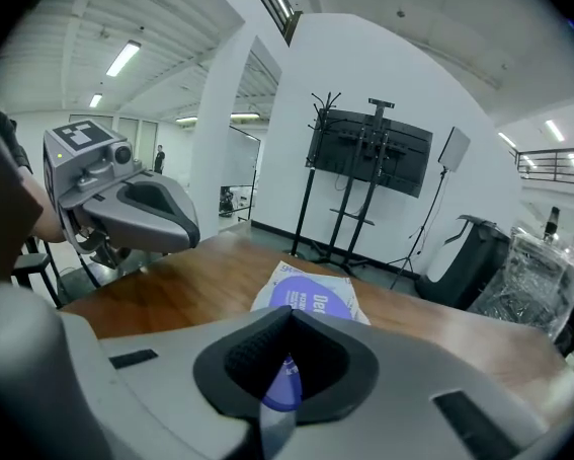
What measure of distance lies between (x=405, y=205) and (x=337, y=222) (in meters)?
0.905

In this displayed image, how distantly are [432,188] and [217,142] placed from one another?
7.661 ft

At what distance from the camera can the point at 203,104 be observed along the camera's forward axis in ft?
3.478

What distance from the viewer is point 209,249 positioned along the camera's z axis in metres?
0.305

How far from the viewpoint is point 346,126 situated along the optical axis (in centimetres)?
127.2

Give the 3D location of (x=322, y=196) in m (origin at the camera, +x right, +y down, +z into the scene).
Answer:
(0.431, -0.418, 1.820)

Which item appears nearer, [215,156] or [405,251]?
[215,156]

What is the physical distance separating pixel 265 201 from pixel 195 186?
99.6cm

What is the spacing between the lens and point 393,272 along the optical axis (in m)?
1.709

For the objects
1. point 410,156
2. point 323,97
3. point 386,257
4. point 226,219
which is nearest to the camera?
point 410,156

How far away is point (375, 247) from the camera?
1.758 m

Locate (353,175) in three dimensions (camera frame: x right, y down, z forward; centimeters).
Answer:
(61.1, -50.4, 129.4)

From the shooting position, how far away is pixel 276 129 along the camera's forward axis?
178.5 centimetres

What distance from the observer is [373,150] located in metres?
1.191

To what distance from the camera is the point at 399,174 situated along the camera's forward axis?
1203 millimetres

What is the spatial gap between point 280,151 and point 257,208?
85.4 cm

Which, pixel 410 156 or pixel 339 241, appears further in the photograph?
pixel 339 241

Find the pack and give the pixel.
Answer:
(314, 294)
